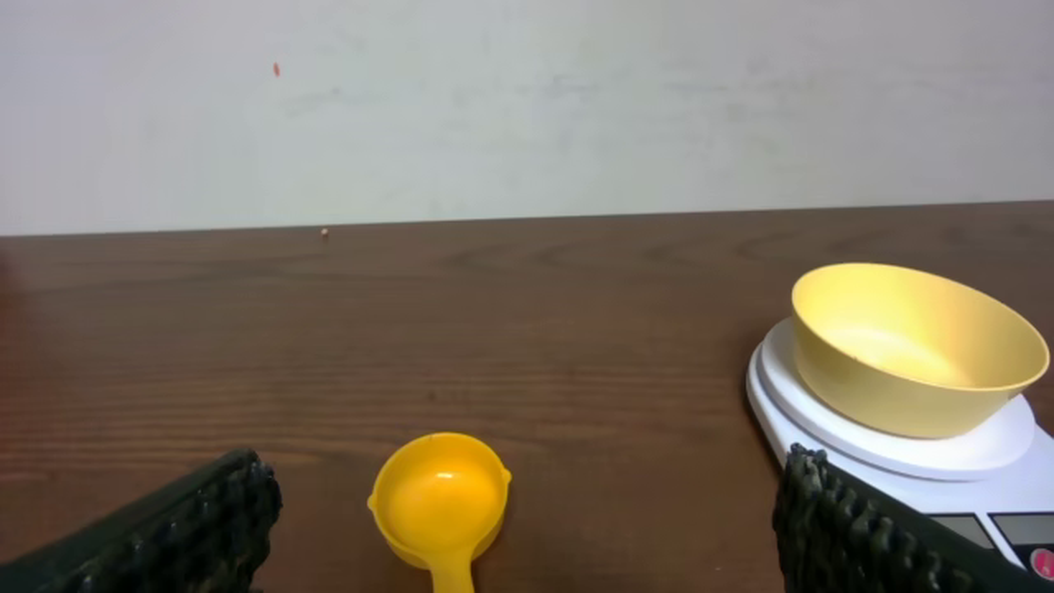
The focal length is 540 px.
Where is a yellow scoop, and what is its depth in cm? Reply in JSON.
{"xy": [440, 488], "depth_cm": 28.2}
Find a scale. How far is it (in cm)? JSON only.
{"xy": [972, 478], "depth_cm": 26.5}
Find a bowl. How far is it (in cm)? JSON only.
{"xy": [916, 353], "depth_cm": 32.3}
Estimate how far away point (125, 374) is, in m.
0.38
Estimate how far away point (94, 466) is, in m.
0.31
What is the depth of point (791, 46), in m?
0.53
